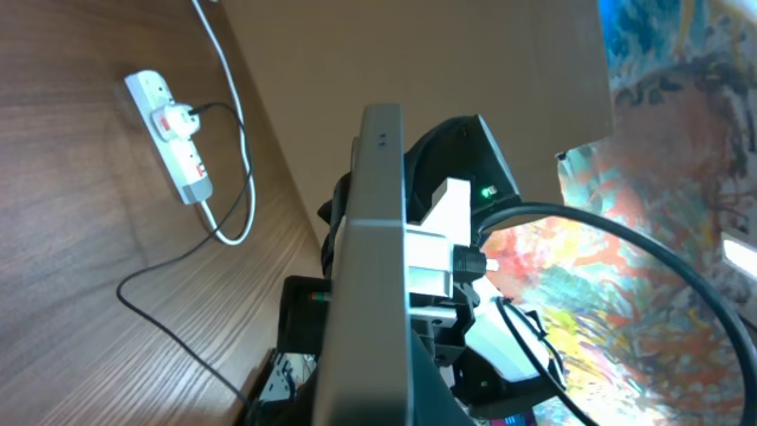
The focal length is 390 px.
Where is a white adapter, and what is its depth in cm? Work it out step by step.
Pixel: (172, 124)
Opposite edges: (146, 70), (207, 196)
Size in pixels = √((207 − 146)² + (196 − 70)²) = 140 px
Real size ≈ 20.2 cm
Distance from the camera = focal length × real size ÷ size in pixels = 390 × 20.2 ÷ 140 = 56.3 cm
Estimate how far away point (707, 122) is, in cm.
215.0
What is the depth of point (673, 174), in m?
2.272
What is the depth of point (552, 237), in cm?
262.8
